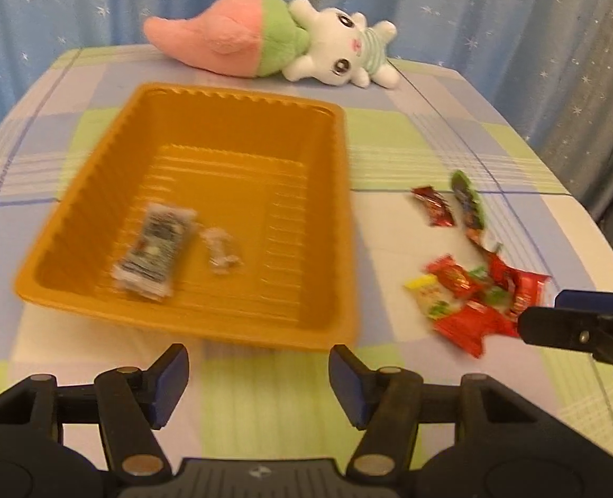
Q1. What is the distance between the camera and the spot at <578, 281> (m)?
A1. 0.384

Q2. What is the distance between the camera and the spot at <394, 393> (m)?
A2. 0.089

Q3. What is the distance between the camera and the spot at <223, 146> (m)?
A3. 0.404

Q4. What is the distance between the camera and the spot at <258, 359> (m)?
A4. 0.268

